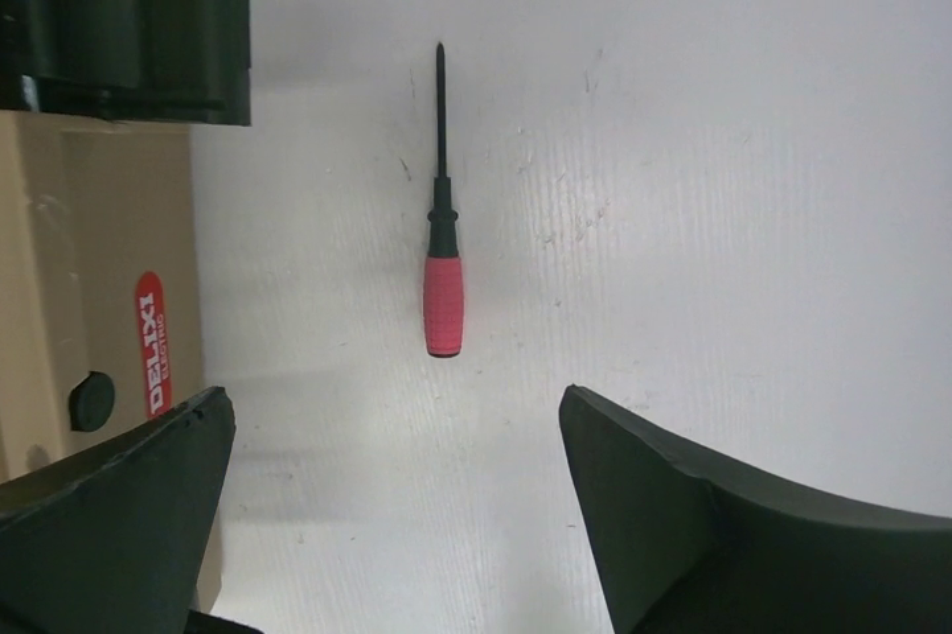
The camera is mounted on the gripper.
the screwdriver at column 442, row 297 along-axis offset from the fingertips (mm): 119
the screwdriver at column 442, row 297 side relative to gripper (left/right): right
